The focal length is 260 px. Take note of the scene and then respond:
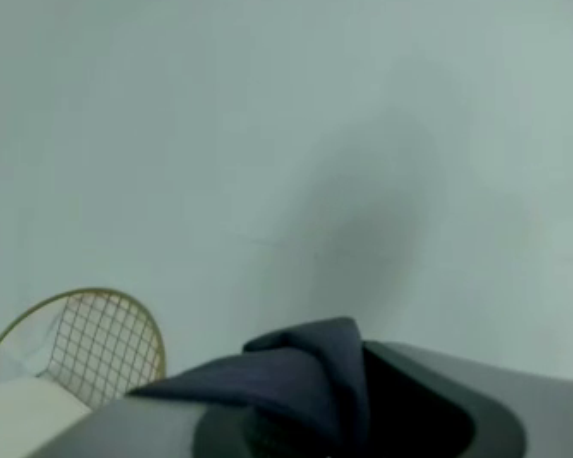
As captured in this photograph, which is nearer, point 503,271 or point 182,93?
point 503,271

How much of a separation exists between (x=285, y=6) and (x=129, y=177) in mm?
616

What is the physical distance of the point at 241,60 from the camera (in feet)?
1.957

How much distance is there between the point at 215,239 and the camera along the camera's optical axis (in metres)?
0.601

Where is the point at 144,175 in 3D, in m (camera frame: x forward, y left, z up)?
(0.621, 0.357, 0.129)

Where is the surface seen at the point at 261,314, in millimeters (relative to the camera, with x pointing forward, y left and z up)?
(580, 59, -194)

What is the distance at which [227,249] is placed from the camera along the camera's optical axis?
0.596 m

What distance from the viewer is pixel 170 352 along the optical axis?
610 mm

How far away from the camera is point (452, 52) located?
51.6 centimetres

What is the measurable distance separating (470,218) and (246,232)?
525 millimetres

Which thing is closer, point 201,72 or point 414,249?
point 414,249

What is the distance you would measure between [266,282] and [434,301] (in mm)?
386

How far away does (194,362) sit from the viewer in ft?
1.972

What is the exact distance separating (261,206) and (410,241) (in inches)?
13.57

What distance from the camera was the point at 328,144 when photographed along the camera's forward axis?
56.4 cm

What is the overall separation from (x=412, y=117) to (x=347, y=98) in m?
0.164

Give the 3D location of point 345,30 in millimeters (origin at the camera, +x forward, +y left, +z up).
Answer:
(561, -136, 523)

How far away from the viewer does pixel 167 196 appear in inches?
24.21

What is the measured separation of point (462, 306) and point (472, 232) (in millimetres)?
178

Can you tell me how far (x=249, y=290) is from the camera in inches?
23.08
